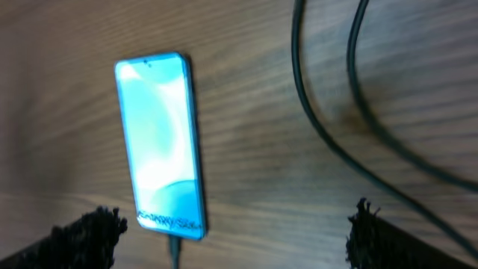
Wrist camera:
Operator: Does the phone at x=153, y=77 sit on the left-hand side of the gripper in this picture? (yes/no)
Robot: yes
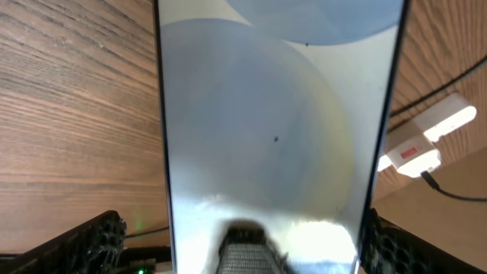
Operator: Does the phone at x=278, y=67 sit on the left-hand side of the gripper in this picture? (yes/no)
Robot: no
